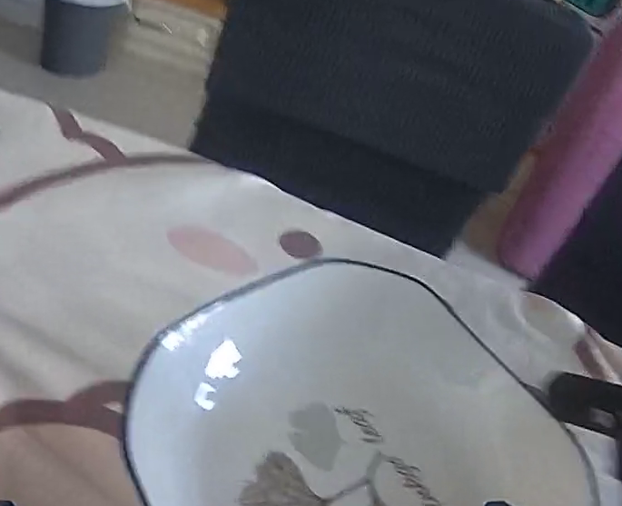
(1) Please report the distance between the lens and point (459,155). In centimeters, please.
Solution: 79.5cm
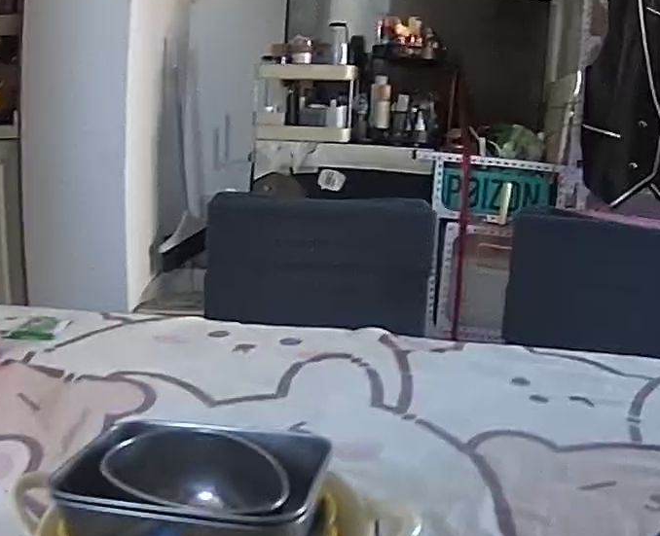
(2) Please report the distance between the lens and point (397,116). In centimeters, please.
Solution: 232.7cm
